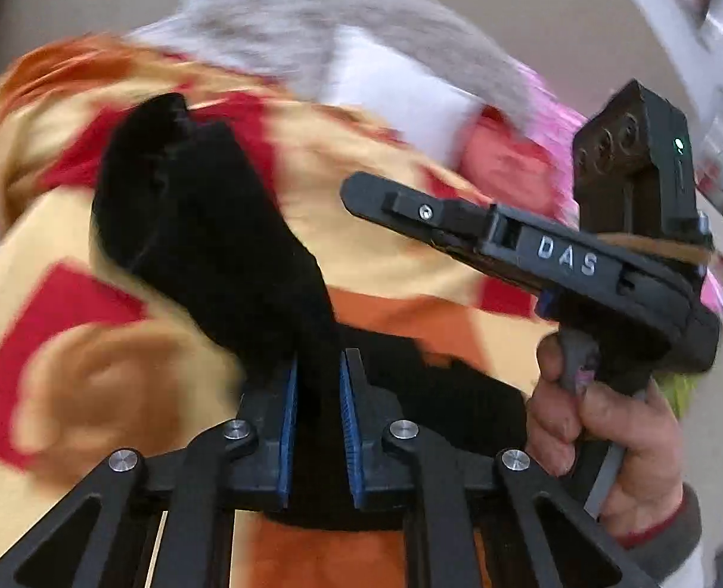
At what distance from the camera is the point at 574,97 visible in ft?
3.96

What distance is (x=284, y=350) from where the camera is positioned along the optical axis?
116mm

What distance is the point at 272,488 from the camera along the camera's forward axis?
2.61 inches

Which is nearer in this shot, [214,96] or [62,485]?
[62,485]

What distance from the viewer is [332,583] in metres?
0.17

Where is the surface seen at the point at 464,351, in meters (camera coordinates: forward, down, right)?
(0.387, 0.063, 0.112)

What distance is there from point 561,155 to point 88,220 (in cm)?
134.9

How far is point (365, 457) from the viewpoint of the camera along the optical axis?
0.253 ft

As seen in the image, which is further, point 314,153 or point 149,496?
point 314,153

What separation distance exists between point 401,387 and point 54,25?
158.3 cm

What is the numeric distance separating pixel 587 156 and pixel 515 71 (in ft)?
3.69

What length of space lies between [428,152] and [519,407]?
27.79 inches

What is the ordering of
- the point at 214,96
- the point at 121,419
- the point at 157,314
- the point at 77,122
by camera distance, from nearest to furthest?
the point at 121,419
the point at 157,314
the point at 77,122
the point at 214,96

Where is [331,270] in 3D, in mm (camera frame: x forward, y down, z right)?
(354, -23, -29)

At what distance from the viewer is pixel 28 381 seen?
144mm

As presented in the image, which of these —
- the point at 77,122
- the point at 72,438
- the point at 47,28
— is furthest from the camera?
the point at 47,28

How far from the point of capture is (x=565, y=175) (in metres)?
1.14

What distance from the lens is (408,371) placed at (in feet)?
0.88

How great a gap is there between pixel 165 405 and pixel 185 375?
25 mm

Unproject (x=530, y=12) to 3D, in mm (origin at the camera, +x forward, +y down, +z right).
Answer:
(926, -977, 650)

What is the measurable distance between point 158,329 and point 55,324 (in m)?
0.07

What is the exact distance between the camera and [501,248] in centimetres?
10.4

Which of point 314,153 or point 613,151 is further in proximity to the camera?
point 314,153
